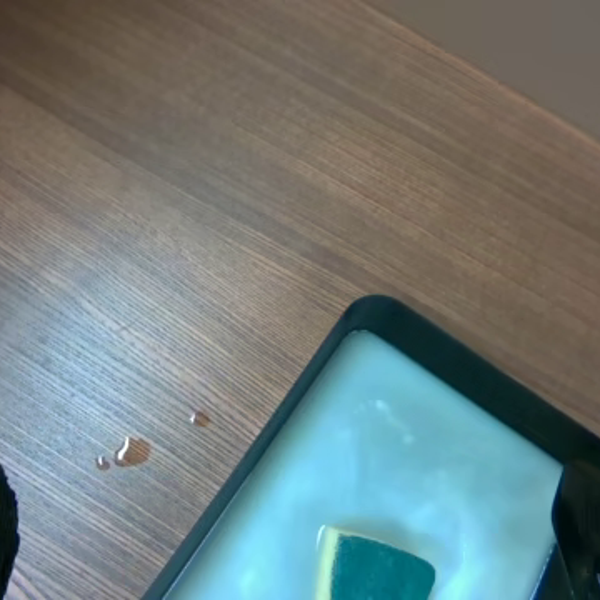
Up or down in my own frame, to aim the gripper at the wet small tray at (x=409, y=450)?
Down

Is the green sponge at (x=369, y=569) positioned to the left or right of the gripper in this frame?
Right

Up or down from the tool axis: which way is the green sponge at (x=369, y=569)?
Down

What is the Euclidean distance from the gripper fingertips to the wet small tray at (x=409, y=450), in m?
0.248 m

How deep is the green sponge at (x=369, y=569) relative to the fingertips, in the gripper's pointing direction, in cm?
11.2 cm

